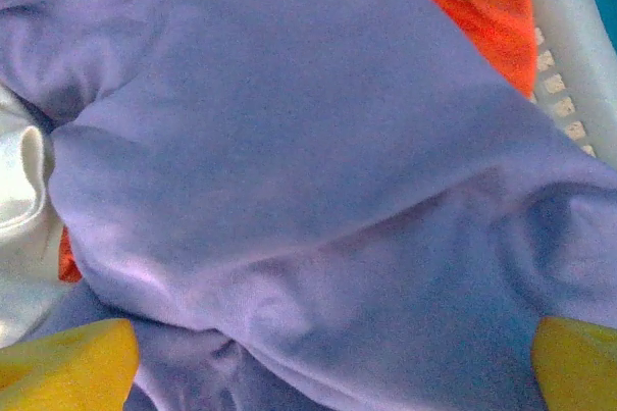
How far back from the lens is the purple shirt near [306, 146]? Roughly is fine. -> 5 in
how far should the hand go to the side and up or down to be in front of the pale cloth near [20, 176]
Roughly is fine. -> 4 in left, then 1 in up
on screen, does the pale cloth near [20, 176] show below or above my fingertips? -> above
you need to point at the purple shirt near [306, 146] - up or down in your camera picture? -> up
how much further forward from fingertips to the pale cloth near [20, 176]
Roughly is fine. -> 2 in
